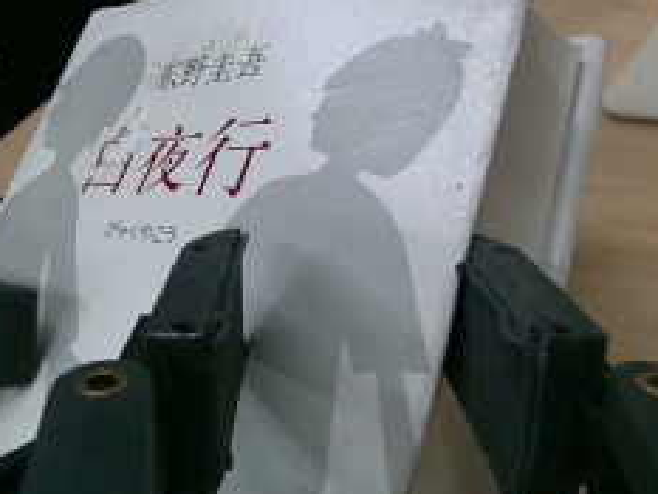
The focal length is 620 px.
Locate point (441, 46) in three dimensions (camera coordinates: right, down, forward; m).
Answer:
(0.021, -0.037, 0.114)

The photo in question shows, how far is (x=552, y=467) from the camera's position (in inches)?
2.87

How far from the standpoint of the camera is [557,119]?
0.442 ft

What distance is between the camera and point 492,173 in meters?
0.10

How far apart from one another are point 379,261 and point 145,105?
112 millimetres

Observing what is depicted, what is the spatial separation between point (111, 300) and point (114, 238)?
0.83 inches

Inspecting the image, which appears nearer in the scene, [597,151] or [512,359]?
[512,359]

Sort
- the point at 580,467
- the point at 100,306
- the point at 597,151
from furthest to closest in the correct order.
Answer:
the point at 597,151 → the point at 100,306 → the point at 580,467

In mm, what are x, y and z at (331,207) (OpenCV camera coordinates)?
(0, -7, 112)

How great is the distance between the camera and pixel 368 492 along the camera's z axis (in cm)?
8.5

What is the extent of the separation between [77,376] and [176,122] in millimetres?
114

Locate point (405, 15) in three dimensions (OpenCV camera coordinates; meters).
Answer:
(0.016, -0.048, 0.126)

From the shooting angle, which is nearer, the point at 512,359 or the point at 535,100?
the point at 512,359

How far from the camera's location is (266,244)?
119 millimetres

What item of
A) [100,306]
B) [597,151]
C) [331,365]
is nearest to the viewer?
[331,365]

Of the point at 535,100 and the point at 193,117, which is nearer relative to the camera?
the point at 535,100

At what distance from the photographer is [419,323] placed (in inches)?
3.59

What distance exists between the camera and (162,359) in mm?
70

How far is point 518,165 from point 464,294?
0.04 metres

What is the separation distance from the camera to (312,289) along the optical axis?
104mm

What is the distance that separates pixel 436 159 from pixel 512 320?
0.04 metres

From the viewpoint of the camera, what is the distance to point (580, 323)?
72 millimetres

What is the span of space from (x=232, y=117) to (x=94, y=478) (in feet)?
0.38
